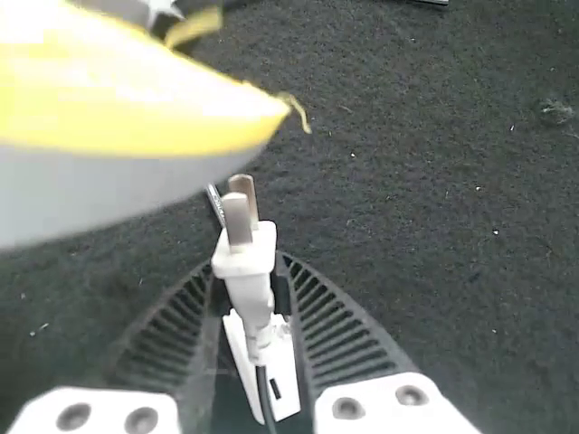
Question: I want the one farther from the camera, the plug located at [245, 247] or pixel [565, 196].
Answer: Pixel [565, 196] sits farther back.

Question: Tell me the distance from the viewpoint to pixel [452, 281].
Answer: Estimated at 17.7 centimeters.

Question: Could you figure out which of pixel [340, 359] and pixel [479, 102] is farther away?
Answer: It's pixel [479, 102].

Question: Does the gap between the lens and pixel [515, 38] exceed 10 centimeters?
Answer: yep

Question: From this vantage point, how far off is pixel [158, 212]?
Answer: 17.1 centimeters from the camera.

